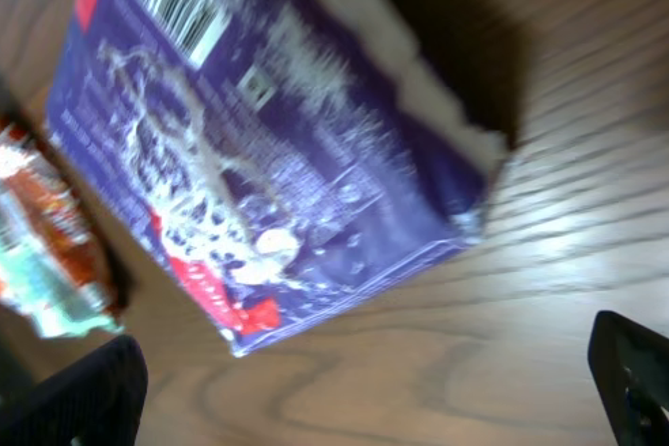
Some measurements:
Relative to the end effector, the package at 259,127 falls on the left.
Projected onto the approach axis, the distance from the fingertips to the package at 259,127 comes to 4 centimeters.
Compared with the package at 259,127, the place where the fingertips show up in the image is lower.
